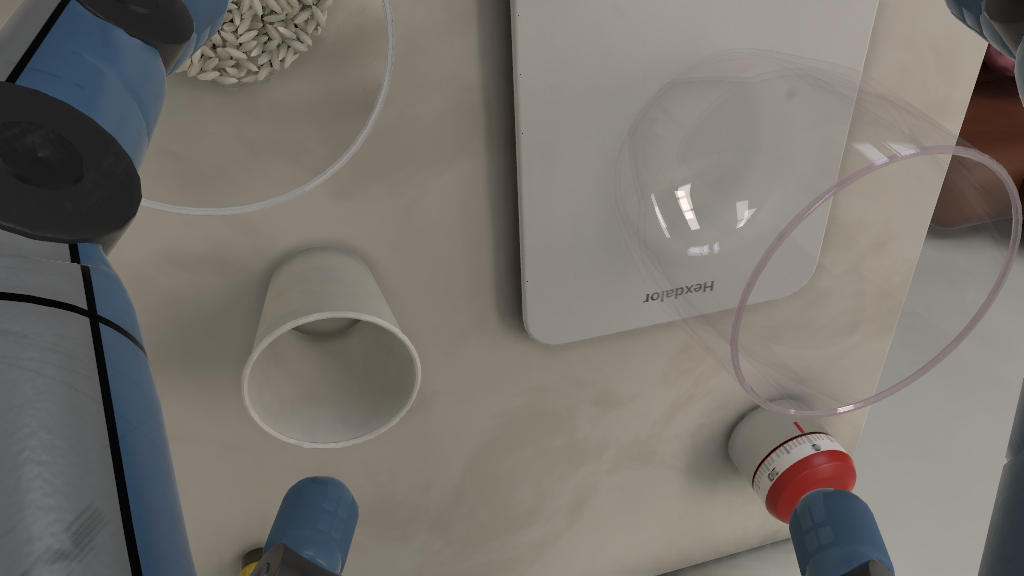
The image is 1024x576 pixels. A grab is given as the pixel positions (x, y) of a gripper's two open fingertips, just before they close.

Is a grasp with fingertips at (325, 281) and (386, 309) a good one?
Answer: No

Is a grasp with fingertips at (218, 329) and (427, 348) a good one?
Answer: Yes

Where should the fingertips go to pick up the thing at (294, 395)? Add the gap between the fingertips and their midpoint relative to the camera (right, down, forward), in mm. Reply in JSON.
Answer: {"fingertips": [[219, 353], [430, 326]], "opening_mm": 90, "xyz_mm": [-80, 22, 322]}

